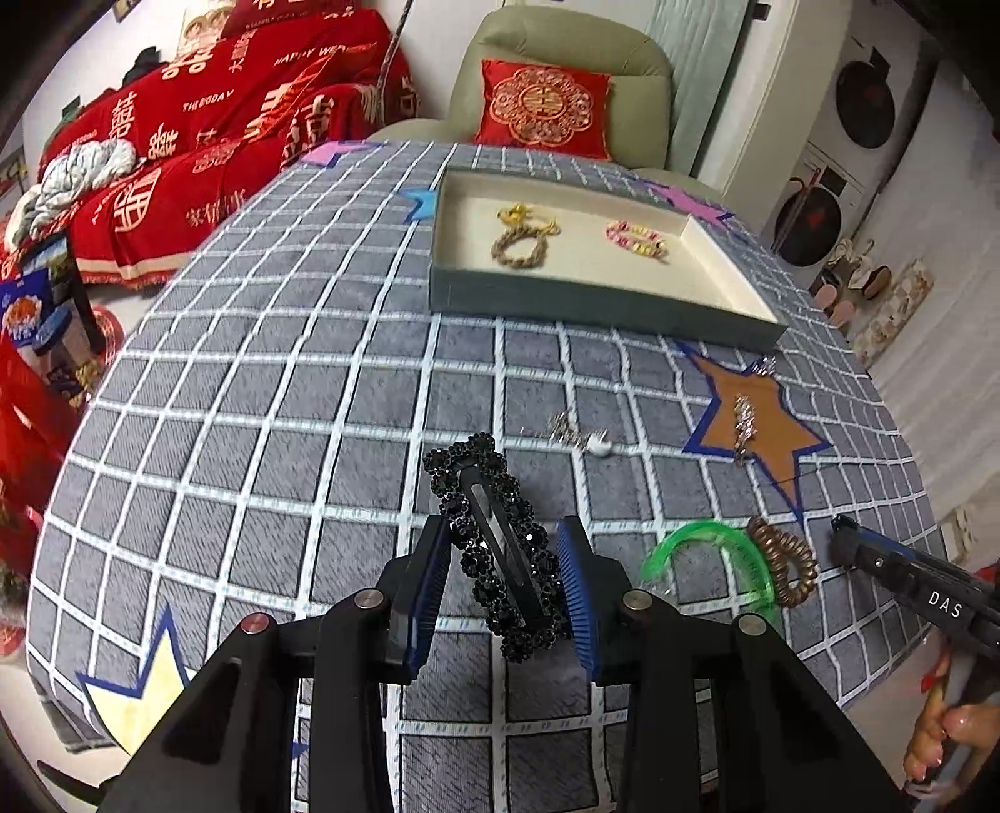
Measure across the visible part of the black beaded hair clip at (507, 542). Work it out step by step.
Physical span: about 2.9 cm
Edges: (461, 562), (543, 527)
Span in pixels = sqrt((543 - 461)^2 + (562 - 527)^2) = 89 px
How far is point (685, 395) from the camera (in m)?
0.227
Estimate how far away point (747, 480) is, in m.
0.197
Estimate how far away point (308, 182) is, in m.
0.351
